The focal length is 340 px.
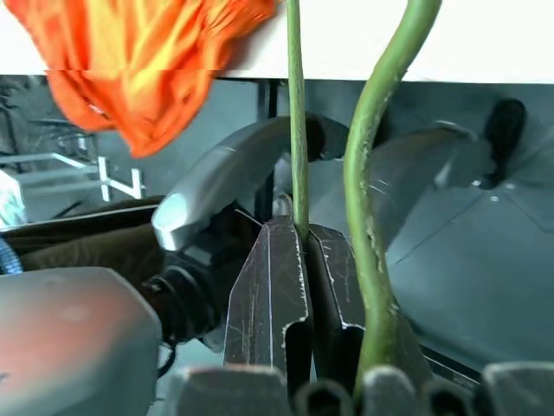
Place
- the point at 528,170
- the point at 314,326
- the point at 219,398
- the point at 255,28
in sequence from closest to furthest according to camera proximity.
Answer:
the point at 219,398 < the point at 314,326 < the point at 255,28 < the point at 528,170

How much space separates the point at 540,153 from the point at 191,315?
0.712 meters

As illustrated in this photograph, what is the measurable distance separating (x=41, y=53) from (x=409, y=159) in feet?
1.341

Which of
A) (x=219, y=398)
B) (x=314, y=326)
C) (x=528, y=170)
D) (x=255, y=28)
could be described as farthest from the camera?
(x=528, y=170)

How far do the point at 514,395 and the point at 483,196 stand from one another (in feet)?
2.707

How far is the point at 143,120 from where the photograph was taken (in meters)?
0.308

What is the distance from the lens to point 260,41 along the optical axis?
9.53 inches

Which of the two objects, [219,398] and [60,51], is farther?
[60,51]

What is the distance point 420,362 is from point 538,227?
2.690 ft

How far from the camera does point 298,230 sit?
0.079 m

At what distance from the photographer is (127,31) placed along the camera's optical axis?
0.833 ft

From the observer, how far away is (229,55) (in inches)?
9.74

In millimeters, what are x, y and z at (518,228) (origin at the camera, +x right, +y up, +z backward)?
(518, -48, -713)

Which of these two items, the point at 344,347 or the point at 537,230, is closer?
the point at 344,347

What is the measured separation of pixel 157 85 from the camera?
267 millimetres

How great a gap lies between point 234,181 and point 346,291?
45.2 centimetres

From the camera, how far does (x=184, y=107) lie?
0.290 meters

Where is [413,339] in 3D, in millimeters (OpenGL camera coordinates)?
(23, -21, -55)

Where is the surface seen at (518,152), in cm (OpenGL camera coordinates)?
(49.3, 10.6, -68.2)

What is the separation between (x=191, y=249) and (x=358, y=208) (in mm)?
350

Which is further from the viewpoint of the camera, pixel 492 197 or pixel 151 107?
pixel 492 197

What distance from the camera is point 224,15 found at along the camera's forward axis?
0.707 feet

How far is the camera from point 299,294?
2.40 inches
